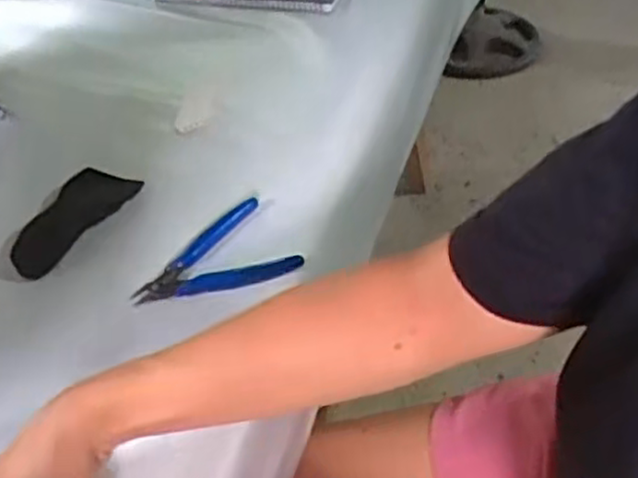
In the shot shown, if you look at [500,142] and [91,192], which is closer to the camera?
[91,192]

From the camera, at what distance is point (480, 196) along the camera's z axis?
1735 millimetres

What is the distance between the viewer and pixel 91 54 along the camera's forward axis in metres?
0.73

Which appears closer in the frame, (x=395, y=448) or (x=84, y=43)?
(x=395, y=448)

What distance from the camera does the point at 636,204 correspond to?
0.27 m

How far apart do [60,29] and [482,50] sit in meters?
1.51

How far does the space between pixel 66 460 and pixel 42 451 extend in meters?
0.01

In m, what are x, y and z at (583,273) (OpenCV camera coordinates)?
(0.116, 0.015, 0.311)

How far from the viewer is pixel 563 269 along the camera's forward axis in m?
0.32

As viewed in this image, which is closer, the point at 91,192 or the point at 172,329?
the point at 172,329

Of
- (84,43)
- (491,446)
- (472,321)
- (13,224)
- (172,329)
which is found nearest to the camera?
(472,321)

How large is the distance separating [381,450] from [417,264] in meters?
0.28

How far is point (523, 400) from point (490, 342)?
0.720 feet

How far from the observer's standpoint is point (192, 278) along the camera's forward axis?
0.52 metres

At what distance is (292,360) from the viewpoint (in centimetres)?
37.4

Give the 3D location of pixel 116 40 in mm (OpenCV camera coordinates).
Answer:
(-208, -204, 739)

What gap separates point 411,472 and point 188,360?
0.29 metres

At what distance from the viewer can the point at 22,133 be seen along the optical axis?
0.67 metres

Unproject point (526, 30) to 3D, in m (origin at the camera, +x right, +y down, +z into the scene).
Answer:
(0.625, -0.626, 2.141)

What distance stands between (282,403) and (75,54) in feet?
1.62

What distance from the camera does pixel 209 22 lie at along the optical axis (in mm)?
756

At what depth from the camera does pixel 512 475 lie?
56.2cm

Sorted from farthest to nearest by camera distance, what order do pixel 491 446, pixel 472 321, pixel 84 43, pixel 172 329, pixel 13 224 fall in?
pixel 84 43
pixel 13 224
pixel 491 446
pixel 172 329
pixel 472 321
